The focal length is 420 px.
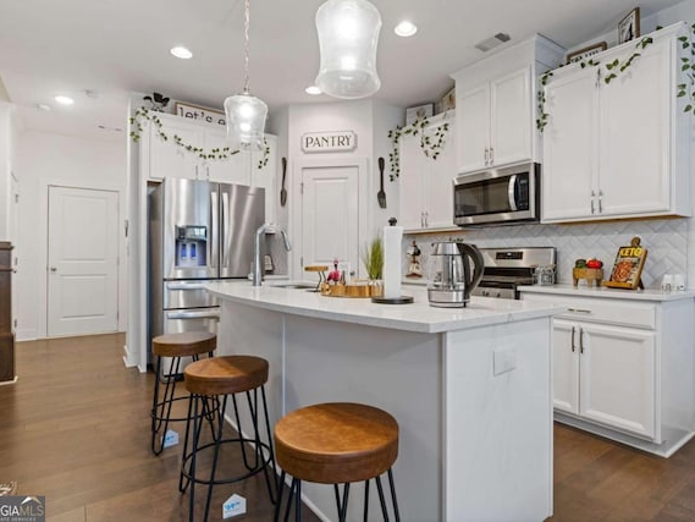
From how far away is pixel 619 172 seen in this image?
2.72 metres

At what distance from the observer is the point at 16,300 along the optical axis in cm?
566

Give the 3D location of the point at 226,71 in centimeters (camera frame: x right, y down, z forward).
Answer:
(-110, -173, 386)

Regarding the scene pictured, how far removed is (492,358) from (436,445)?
352 mm

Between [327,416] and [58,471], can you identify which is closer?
[327,416]

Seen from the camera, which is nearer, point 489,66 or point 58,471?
point 58,471

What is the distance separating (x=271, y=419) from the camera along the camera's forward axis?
7.28 ft

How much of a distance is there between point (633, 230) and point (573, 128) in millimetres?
834

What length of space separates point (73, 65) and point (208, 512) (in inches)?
153

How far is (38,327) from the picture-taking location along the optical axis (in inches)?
230

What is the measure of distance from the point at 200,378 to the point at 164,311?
2.38 meters

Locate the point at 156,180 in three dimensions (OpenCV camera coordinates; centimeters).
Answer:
(-187, -79, 419)

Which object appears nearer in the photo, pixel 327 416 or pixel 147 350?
pixel 327 416

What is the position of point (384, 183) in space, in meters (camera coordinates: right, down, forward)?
(0.40, -0.83, 4.53)

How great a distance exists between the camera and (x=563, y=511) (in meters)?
1.82

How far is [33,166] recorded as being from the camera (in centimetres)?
583

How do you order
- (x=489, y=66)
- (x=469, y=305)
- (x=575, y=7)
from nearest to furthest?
(x=469, y=305), (x=575, y=7), (x=489, y=66)

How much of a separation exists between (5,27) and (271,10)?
2023 mm

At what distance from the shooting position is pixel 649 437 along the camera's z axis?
2.32 metres

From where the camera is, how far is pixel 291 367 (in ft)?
6.70

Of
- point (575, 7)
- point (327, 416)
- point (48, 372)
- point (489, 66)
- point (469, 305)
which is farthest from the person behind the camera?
point (48, 372)

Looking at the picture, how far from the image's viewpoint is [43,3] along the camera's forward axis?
2.84 m

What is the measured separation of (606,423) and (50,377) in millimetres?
4593
